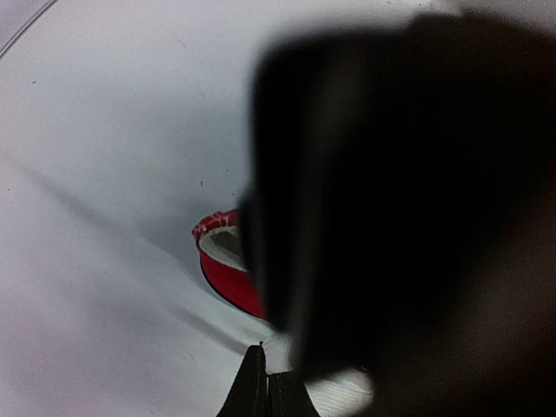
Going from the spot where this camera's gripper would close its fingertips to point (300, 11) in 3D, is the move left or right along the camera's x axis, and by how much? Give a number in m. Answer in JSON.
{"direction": "right", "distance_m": 0.031}

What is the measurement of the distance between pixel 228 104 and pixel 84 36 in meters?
0.195

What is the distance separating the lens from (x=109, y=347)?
17.1cm

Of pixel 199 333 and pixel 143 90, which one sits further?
pixel 143 90

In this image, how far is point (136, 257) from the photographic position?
0.191m

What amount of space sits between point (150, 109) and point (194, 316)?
166mm

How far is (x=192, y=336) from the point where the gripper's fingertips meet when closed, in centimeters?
10.8

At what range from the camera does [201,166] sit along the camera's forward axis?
0.702ft

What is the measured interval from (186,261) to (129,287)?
0.151 feet

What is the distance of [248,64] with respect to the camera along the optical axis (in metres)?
0.244

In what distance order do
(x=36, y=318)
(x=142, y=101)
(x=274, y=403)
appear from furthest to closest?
(x=142, y=101) → (x=36, y=318) → (x=274, y=403)

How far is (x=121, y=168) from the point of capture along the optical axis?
0.680 feet

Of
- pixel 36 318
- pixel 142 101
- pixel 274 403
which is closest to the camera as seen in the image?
pixel 274 403

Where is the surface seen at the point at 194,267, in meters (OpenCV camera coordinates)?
(-0.052, 0.044, 0.194)

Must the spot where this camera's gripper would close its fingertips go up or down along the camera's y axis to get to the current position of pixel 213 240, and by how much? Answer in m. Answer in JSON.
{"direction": "up", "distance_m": 0.035}

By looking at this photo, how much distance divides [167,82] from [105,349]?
22.0 cm

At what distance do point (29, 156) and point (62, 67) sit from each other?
0.101 metres

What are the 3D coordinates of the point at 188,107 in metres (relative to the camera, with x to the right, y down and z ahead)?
(-0.067, -0.078, 0.227)

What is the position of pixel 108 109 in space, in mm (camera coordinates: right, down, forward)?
(-140, -81, 220)

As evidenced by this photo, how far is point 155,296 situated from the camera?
185 mm

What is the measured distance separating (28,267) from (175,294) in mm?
129

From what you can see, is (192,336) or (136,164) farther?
(136,164)

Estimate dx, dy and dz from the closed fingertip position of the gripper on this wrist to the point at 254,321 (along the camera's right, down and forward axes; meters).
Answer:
(-0.011, 0.028, 0.094)

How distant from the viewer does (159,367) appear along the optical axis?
17.1 centimetres

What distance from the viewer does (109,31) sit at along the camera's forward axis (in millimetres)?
246

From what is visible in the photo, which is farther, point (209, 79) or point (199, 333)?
point (209, 79)

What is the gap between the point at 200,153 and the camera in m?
0.217
